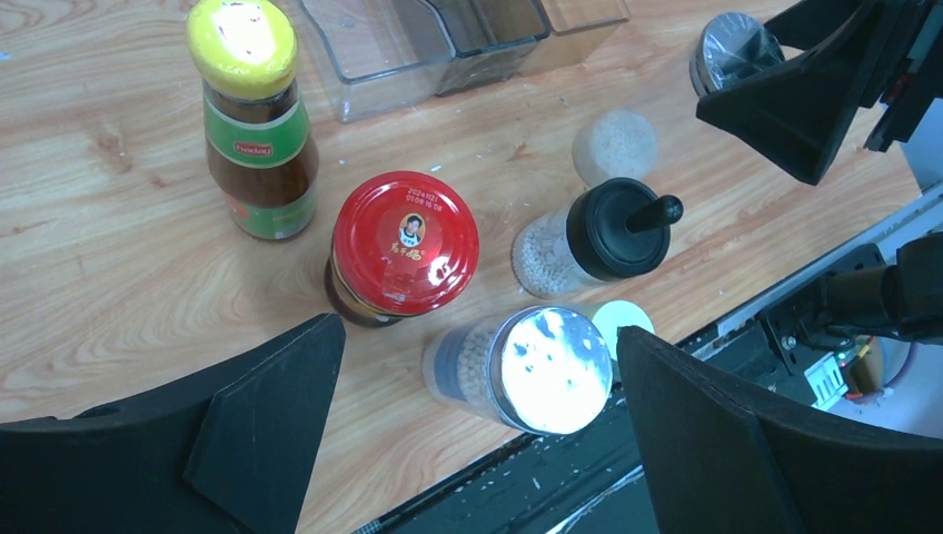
Distance, please: fingertips to the red-capped jar @ (404, 247). Use m.
0.077 m
How far does the camera sit from the silver-capped jar @ (518, 367) in m?
0.207 m
Tell me whether the silver-capped jar @ (518, 367) sits left of the fingers. Answer yes or no.
no
The pale-yellow-capped jar @ (240, 32) sideways from the fingers: how far in m?
0.076 m to the left
How much more forward travel do the fingers need to be level with the pale-yellow-capped jar @ (240, 32) in m?
0.071 m
